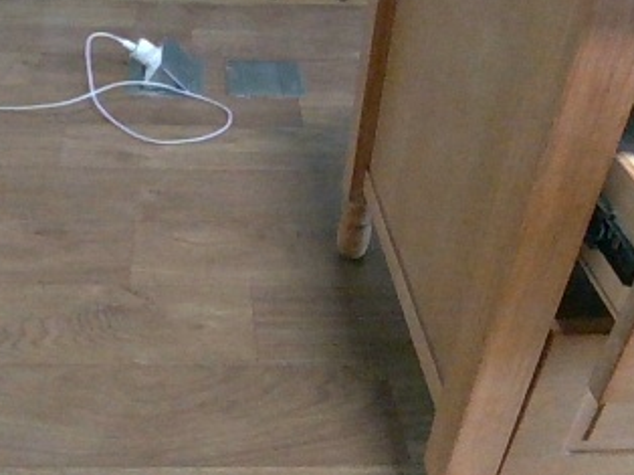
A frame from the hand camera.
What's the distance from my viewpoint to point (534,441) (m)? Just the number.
0.570
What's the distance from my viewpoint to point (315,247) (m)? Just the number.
0.964
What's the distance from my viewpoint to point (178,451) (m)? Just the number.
0.723
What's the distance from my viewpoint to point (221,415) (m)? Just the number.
0.760
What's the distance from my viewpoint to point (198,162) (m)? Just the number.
1.074
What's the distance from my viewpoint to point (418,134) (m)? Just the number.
0.659
